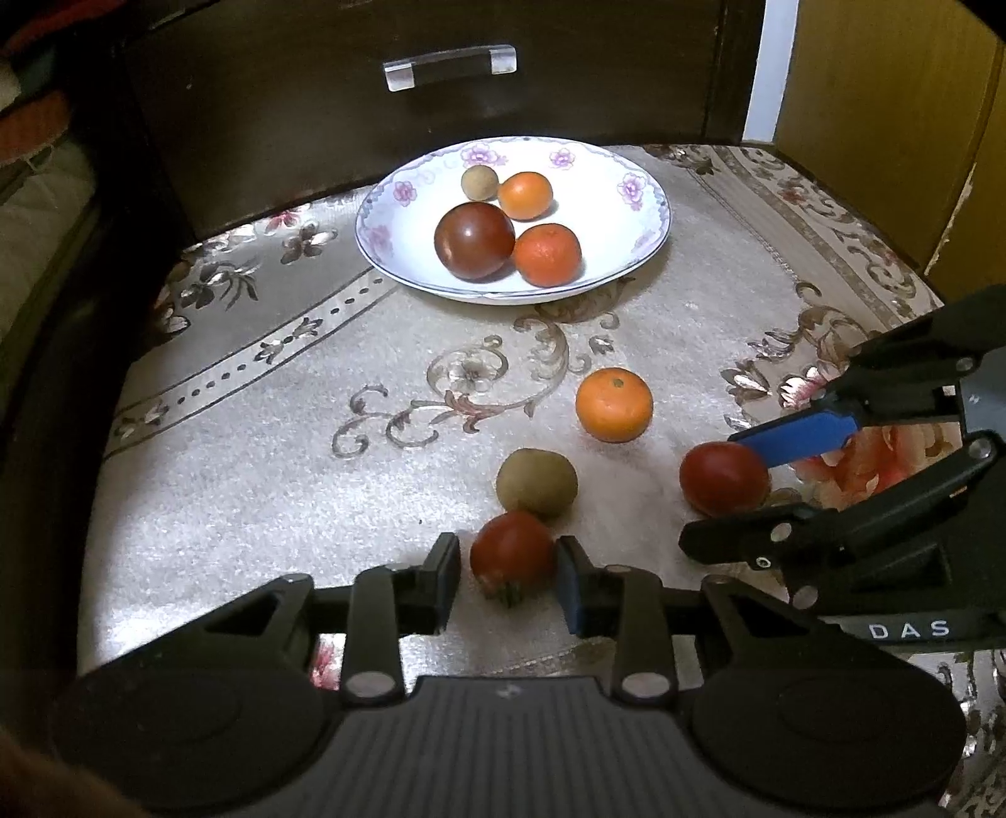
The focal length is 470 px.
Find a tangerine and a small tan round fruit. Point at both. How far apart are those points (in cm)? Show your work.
Tangerine: pixel (613, 399), depth ~ 17.8 cm
Small tan round fruit: pixel (536, 481), depth ~ 16.3 cm
Offset in the image plane ~ 4.3 cm
Depth offset = 17.8 - 16.3 = 1.5 cm
Distance = sqrt(offset in the image plane**2 + depth offset**2) = sqrt(4.3**2 + 1.5**2) = 4.6 cm
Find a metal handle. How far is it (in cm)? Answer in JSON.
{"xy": [434, 67], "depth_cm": 23.3}
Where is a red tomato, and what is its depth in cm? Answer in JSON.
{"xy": [724, 478], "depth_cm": 15.3}
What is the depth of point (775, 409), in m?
0.19
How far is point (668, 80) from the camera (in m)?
0.28
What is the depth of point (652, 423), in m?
0.20
